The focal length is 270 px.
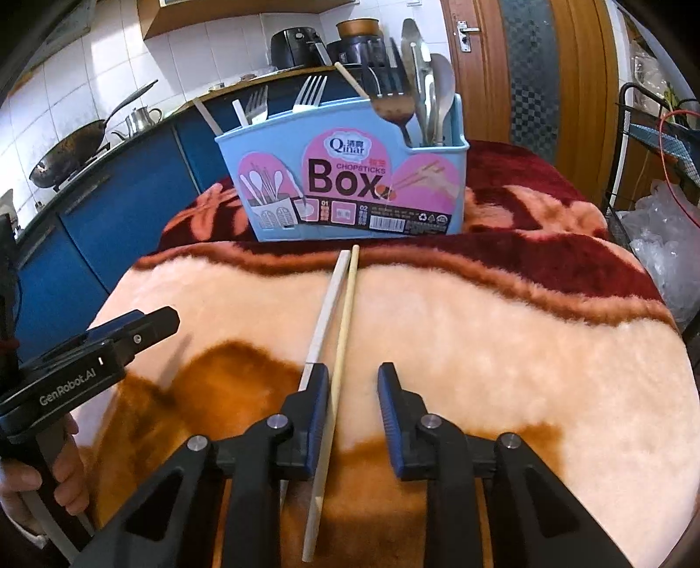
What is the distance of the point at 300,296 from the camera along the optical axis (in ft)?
0.56

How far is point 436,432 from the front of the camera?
7.0cm

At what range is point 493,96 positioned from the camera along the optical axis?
2.729 ft

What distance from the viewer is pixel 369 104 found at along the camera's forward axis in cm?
12.9

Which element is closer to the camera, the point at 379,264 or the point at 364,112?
the point at 364,112

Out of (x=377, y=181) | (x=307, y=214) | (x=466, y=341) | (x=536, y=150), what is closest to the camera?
(x=466, y=341)

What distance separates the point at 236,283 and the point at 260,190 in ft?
0.25

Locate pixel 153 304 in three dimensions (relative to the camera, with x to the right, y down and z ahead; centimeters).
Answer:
(-18.0, 0.1, 19.7)

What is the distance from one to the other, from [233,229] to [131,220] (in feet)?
1.63

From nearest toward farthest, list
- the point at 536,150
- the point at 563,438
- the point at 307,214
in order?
the point at 563,438 < the point at 307,214 < the point at 536,150

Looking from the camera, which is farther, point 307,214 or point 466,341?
point 307,214

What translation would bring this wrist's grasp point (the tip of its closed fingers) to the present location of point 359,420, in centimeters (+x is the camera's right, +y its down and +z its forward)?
(0.3, 1.5, -2.0)

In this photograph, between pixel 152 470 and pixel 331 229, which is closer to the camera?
pixel 152 470

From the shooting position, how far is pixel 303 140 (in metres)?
0.15

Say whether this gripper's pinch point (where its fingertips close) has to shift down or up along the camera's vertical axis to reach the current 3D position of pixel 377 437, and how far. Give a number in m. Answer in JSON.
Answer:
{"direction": "down", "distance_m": 0.020}

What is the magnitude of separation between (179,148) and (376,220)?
2.209 feet

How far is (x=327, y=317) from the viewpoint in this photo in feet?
0.48

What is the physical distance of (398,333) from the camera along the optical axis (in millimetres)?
137

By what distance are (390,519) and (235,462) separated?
0.205 feet

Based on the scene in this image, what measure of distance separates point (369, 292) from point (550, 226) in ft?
0.65

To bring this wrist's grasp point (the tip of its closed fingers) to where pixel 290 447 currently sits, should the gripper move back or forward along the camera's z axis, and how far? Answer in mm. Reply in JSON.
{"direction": "back", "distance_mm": 59}

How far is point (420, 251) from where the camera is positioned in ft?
0.59

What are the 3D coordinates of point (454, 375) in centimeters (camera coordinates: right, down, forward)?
(4.8, 3.4, 11.6)

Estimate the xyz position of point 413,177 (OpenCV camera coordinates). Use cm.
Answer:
(4.2, -8.5, 16.4)

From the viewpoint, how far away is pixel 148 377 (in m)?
0.14

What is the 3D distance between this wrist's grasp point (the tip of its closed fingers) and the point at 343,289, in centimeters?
5.8

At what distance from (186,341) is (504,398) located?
19.4 cm
